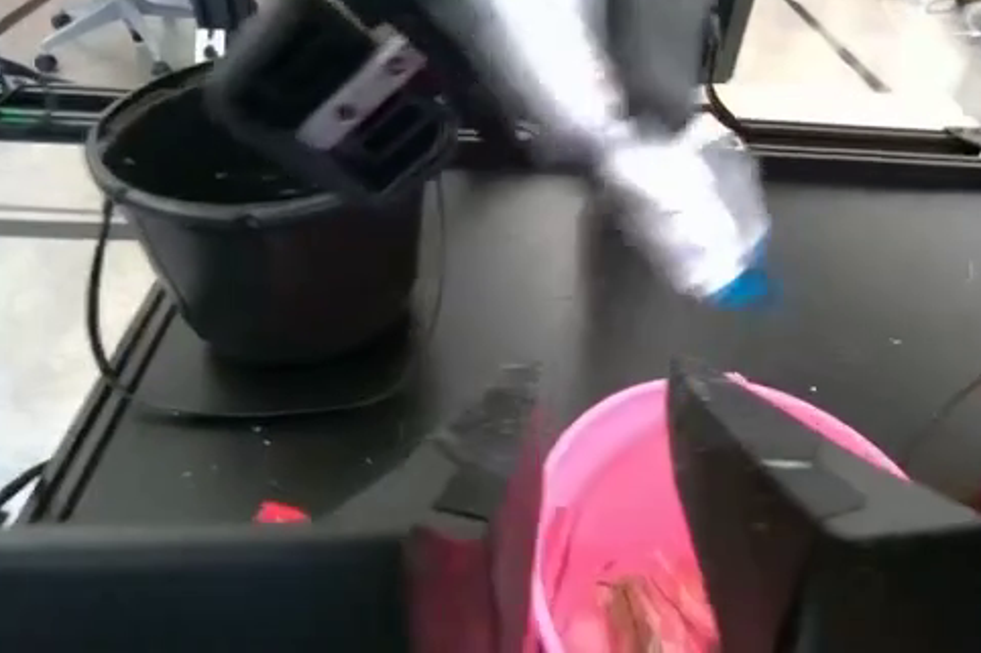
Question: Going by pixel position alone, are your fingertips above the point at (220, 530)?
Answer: Yes.

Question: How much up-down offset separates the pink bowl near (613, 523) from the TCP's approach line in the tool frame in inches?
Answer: 5.6 inches down.

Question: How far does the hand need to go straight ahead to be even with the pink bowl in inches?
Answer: 5.3 inches.

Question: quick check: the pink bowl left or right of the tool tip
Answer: Right.

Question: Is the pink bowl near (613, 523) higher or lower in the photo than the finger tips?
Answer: Lower.

